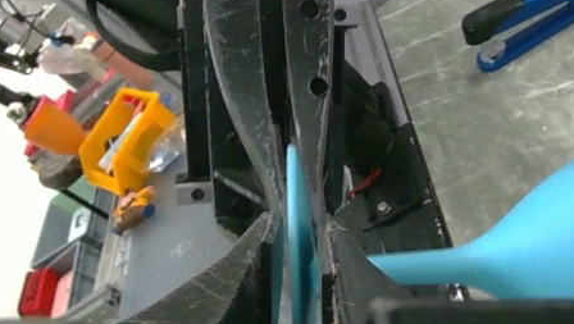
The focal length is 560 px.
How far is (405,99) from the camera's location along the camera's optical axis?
0.643 metres

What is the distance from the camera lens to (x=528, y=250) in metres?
0.151

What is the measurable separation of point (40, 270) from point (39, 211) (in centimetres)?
52.0

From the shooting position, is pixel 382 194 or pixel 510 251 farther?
pixel 382 194

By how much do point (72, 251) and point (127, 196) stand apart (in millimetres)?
1860

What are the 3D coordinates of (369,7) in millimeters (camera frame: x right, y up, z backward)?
(120, 223, -790)

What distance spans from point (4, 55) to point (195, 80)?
1.137 metres

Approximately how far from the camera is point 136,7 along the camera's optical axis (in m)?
0.298

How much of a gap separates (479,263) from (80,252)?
2563 millimetres

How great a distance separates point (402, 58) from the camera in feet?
2.256

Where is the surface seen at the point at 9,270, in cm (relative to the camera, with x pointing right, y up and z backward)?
(-137.3, -54.0, -285.1)

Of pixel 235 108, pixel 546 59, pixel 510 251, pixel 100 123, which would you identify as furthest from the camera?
pixel 100 123

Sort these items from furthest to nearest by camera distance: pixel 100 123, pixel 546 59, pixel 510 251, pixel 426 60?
pixel 100 123 → pixel 426 60 → pixel 546 59 → pixel 510 251

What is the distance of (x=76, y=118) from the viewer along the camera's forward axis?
1.169 metres

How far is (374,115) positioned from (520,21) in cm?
17.3

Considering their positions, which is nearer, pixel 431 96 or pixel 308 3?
pixel 308 3

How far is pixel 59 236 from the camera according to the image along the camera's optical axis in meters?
2.913

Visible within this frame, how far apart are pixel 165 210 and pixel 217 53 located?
27.26 inches

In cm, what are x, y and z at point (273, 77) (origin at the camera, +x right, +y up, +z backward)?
(-0.5, 3.4, -22.3)

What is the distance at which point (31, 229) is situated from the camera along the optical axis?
3045mm

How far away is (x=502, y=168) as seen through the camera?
497 millimetres

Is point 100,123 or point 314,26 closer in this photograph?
point 314,26

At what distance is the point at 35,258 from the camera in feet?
9.654
